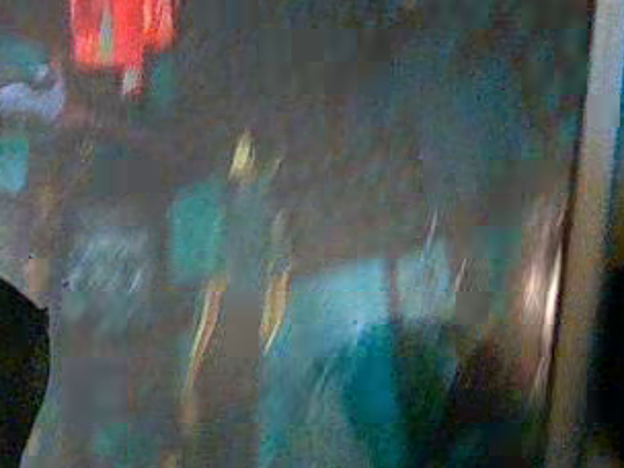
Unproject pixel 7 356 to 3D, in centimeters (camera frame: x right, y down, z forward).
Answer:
(-3.3, 1.3, 8.6)

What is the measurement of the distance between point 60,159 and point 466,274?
3.68 inches

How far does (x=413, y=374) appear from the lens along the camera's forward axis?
96 millimetres

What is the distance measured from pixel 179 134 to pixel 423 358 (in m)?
0.058

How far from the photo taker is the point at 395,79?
103mm

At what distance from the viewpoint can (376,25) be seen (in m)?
0.110

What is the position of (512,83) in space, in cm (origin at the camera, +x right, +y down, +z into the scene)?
(2.1, -1.6, 8.9)

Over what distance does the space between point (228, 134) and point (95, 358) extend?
48 mm

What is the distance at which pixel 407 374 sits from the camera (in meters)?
0.097

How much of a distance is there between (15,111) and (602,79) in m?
0.124

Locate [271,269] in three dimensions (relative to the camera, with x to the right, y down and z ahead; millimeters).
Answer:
(-6, 5, 120)

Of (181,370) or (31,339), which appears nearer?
(31,339)

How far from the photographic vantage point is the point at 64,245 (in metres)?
0.153

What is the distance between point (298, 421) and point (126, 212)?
0.050m

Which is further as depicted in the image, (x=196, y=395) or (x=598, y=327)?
(x=196, y=395)

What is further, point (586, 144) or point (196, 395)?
point (196, 395)

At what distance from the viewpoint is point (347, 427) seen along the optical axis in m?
0.102

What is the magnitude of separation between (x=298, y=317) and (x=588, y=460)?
0.042 meters

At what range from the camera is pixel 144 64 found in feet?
0.462

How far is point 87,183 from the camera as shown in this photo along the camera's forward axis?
0.150m

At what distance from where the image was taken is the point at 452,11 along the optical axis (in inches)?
3.87
